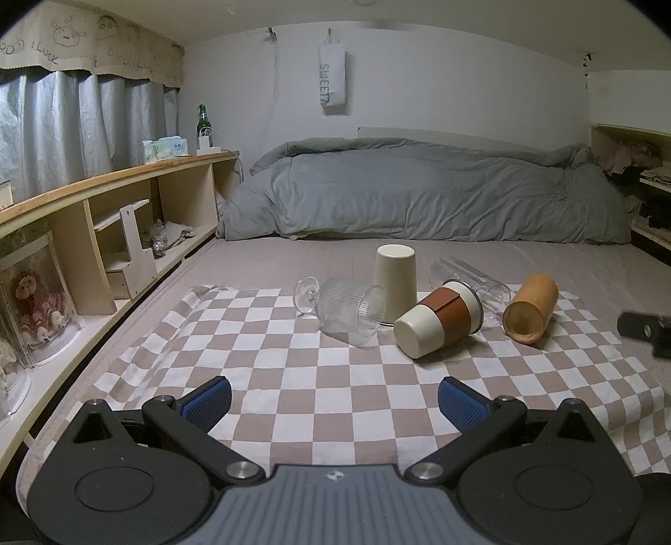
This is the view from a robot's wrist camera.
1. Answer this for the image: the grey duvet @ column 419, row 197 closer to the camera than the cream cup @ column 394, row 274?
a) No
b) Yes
a
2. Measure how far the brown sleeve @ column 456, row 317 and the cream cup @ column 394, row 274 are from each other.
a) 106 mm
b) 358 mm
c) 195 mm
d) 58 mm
a
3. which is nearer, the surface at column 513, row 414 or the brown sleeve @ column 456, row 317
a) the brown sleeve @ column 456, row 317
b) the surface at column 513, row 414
b
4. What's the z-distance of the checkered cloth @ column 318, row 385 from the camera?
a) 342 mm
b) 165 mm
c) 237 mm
a
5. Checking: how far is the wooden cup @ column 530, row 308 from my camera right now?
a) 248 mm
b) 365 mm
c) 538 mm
b
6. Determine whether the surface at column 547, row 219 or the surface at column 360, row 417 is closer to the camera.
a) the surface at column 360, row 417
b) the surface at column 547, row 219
a
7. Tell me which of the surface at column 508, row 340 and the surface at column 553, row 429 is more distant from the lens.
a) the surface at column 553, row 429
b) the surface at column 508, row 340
b
